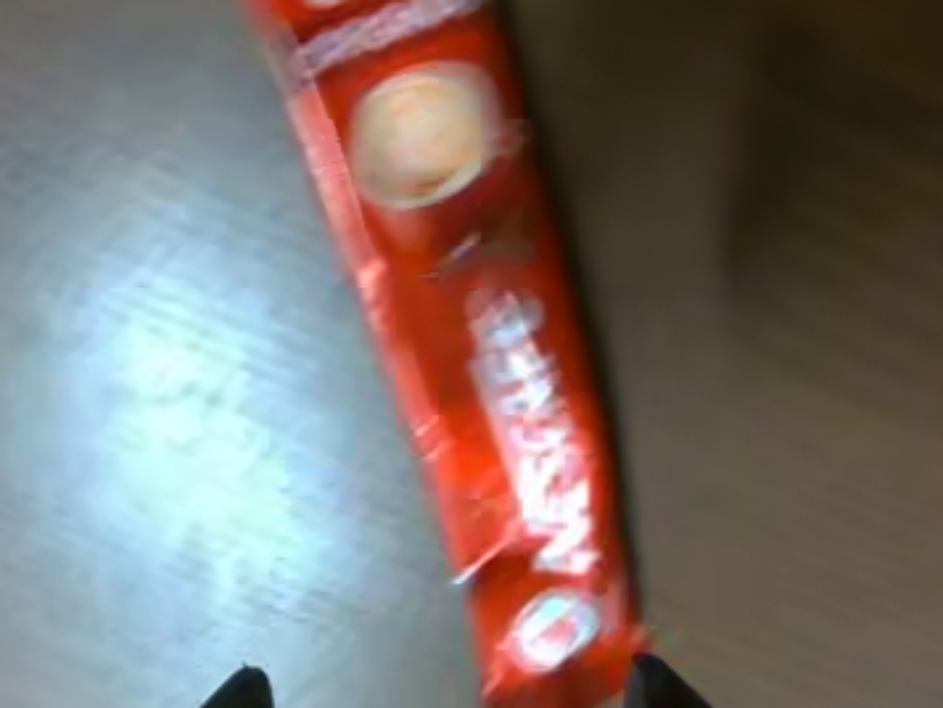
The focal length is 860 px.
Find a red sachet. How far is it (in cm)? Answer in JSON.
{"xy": [453, 320], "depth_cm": 12.7}
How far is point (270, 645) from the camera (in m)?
0.167
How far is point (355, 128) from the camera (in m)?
0.116
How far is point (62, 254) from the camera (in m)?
0.135
